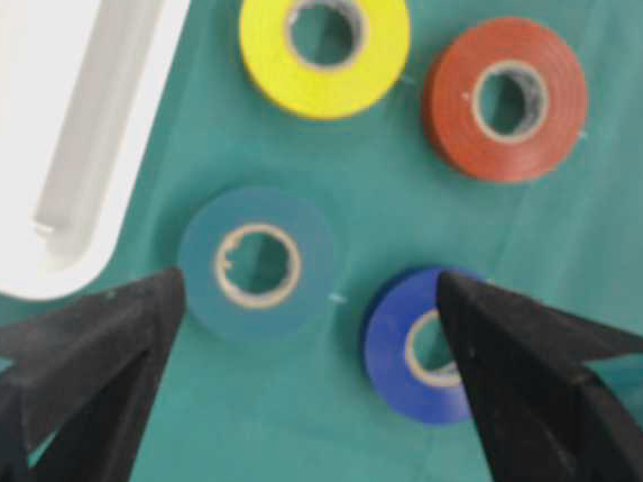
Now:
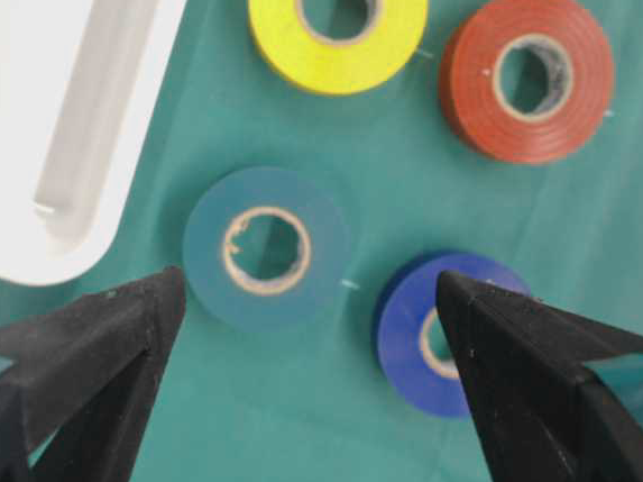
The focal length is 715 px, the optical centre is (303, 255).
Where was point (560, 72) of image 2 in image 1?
[536, 96]
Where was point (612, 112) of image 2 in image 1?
[586, 133]
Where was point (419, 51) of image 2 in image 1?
[401, 77]
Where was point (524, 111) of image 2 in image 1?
[503, 133]
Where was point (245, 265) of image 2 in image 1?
[237, 280]
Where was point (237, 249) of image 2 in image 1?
[230, 265]
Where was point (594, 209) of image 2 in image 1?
[570, 226]
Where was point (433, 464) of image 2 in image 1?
[419, 472]
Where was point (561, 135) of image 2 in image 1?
[537, 155]
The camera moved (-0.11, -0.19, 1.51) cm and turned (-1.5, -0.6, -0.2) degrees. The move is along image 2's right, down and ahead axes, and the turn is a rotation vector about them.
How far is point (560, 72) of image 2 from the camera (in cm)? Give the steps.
Match in image 1: (536, 96)
Lens distortion: small
Corrected for the turn = (536, 96) rotated by (1.5, 0.6, 0.2) degrees = (546, 76)
Disparity in x = 546 − 560 = -14 px
Pixels from centre = 546 − 303 = 243 px
Depth = (focal length × move right − pixels from centre × move ahead) ÷ disparity = (715 × (-0.11) − 243 × 1.51) ÷ (-14) = (-78.65 − 366.93) ÷ (-14) = -445.58 ÷ (-14) = 31.8 cm
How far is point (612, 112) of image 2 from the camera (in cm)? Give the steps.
Match in image 1: (586, 133)
Lens distortion: small
Corrected for the turn = (586, 133) rotated by (1.5, 0.6, 0.2) degrees = (597, 114)
Disparity in x = 597 − 612 = -15 px
Pixels from centre = 597 − 303 = 294 px
Depth = (focal length × move right − pixels from centre × move ahead) ÷ disparity = (715 × (-0.11) − 294 × 1.51) ÷ (-15) = (-78.65 − 443.94) ÷ (-15) = -522.59 ÷ (-15) = 34.8 cm
